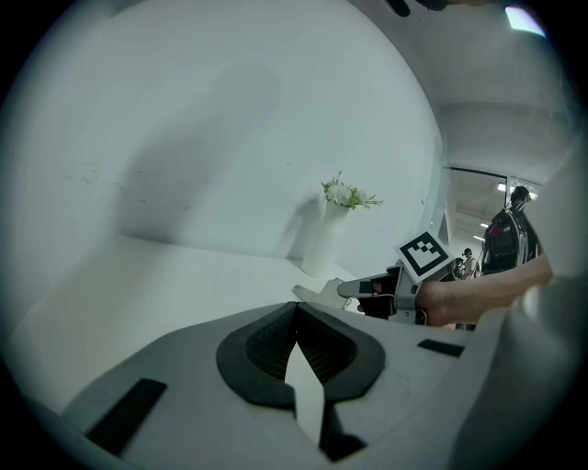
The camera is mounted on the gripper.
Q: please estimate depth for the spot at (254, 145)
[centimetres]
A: 36.1 cm.
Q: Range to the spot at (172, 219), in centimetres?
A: 31.2 cm.
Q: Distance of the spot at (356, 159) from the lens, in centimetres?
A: 53.3 cm.
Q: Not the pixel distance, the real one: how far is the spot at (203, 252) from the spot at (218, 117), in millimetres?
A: 386 mm.
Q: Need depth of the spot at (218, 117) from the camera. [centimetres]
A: 29.0 cm.
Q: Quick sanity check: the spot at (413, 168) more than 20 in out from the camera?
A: Yes.
